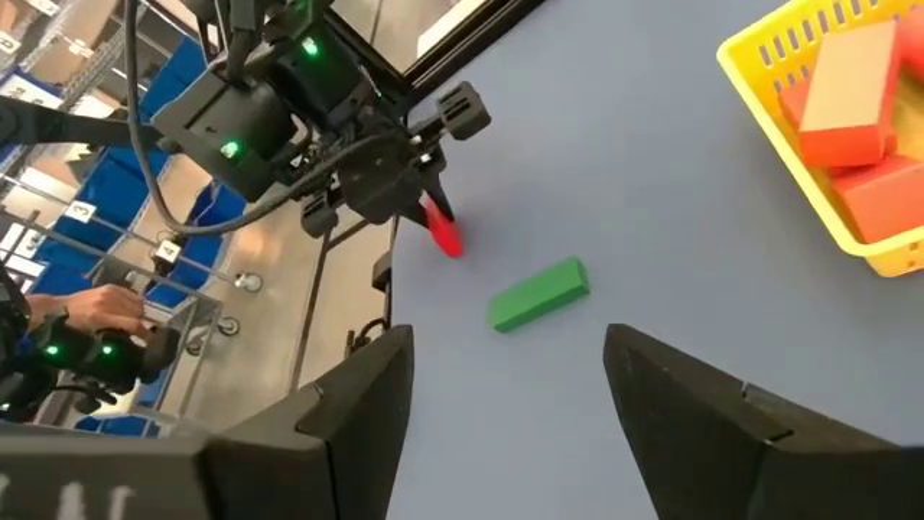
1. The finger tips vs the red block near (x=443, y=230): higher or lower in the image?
Lower.
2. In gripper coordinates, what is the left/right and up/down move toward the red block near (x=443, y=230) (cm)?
Left 2.9 centimetres; down 6.7 centimetres.
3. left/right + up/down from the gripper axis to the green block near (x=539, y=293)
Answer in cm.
Right 4.2 centimetres; down 7.9 centimetres.
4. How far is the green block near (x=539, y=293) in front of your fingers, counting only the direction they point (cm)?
20.2 centimetres.
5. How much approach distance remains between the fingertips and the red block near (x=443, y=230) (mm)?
317 millimetres.
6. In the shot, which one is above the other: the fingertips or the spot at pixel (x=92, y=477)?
The fingertips.
